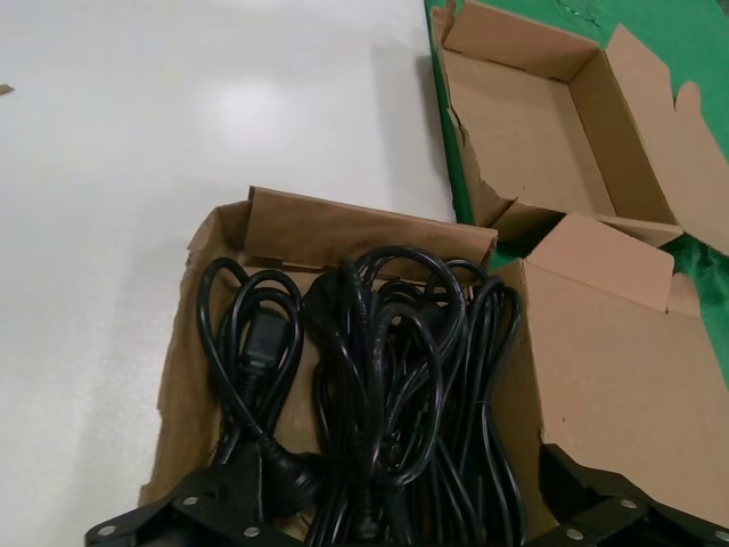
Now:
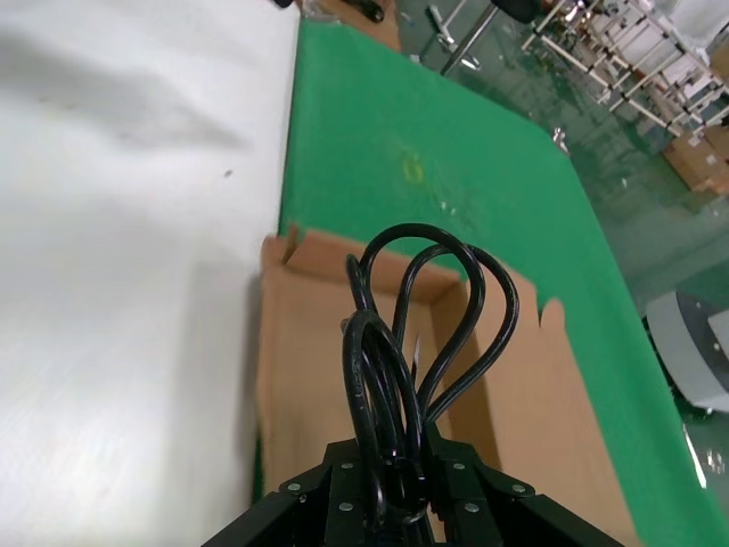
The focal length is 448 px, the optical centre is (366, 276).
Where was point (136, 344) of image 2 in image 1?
[346, 99]
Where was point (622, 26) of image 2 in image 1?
out of view
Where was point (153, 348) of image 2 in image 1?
[359, 101]
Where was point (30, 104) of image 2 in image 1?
out of view
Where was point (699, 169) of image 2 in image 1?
out of view
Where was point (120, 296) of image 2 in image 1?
[326, 68]
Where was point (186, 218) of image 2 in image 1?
[356, 16]
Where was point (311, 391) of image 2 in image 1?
[482, 135]
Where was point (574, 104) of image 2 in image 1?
out of view
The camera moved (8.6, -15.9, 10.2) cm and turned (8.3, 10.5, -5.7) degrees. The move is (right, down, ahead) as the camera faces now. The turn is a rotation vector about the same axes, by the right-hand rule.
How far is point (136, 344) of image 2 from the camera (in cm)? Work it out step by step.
In image 1: (346, 99)
Lens distortion: small
With the camera's turn undone = (346, 99) rotated by (-8.3, -10.5, 5.7) degrees = (279, 162)
Parallax in y = 162 - 344 = -182 px
Pixels from centre = 162 - 276 = -114 px
Depth = (focal length * move down - pixels from centre * move ahead) / parallax = (448 * (-15.9) - (-114) * 10.2) / (-182) = (-7123.2 - (-1162.8)) / (-182) = -5960.4 / (-182) = 32.7 cm
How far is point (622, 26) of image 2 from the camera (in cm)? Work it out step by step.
In image 1: out of view, so can't triangulate
Depth ~ 410.2 cm
